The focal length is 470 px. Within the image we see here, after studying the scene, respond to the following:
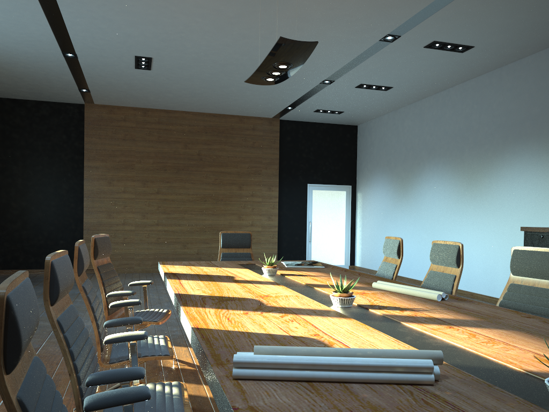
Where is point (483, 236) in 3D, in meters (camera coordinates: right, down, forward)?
(3.42, 0.14, 7.77)

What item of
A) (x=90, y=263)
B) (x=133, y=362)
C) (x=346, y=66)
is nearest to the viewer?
(x=133, y=362)

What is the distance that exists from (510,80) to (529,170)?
147 centimetres

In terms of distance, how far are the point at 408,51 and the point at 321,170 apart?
533 centimetres

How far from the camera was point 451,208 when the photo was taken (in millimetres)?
8572

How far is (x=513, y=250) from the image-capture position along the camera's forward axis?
332 centimetres

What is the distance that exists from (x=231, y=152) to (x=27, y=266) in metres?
5.11

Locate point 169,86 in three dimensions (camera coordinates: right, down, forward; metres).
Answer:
(-1.97, -2.64, 8.89)

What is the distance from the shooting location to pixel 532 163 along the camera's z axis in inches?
269

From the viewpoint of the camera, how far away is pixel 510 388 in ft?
4.63

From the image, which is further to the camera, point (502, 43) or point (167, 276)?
point (502, 43)

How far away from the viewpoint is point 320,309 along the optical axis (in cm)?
257

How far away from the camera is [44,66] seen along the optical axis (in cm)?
782

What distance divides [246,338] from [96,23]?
555 cm

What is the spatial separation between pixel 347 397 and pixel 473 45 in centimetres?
654

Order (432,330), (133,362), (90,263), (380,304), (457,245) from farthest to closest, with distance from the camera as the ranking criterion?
(90,263)
(457,245)
(380,304)
(133,362)
(432,330)

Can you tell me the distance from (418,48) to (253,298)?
5259 millimetres

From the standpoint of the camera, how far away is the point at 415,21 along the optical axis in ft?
19.0

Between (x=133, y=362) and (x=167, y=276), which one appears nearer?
(x=133, y=362)

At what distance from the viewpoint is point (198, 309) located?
2.50 m

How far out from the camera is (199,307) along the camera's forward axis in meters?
2.56

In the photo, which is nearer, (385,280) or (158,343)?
(158,343)

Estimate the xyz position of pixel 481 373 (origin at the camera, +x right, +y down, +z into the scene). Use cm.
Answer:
(67, 47, 155)
